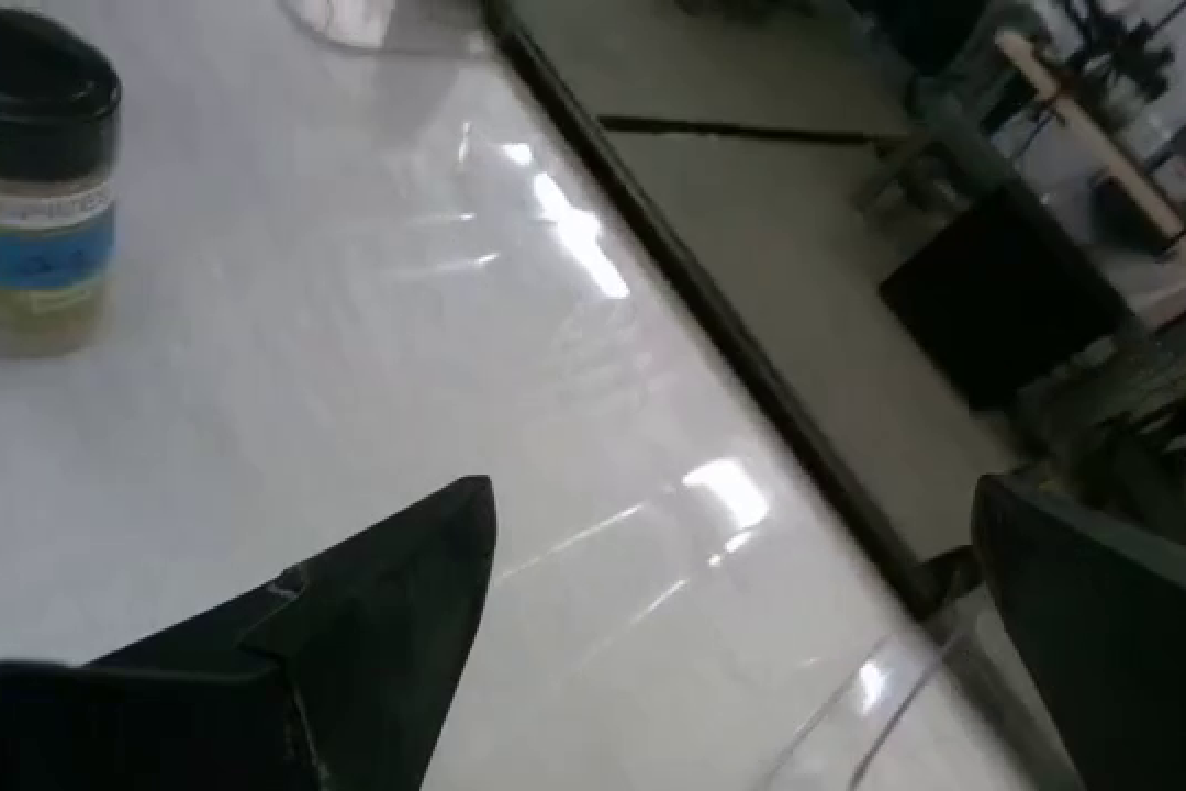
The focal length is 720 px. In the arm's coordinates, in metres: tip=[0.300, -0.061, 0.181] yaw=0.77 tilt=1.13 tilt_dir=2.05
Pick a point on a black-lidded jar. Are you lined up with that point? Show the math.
Black-lidded jar: at (51, 78)
Going straight down, the gripper lands at: (402, 766)
Gap right in the picture ≈ -0.154 m
Gap up in the picture ≈ 0.130 m
Picture right, in the arm's axes = (cos(yaw), sin(yaw)) = (cos(0.77), sin(0.77)) = (0.718, 0.696)
Picture up, in the arm's axes = (-sin(yaw), cos(yaw)) = (-0.696, 0.718)
Move = gap right × picture right + gap up × picture up = -0.154 × (0.718, 0.696) + 0.130 × (-0.696, 0.718) = (-0.201, -0.014) m
Goal = tip + move = (0.300, -0.061) + (-0.201, -0.014) = (0.099, -0.075) m
Distance to move = √((-0.201)² + (-0.014)²) = 0.201 m
Lined up (within 0.02 m)? 0.201 ≥ 0.02, so no
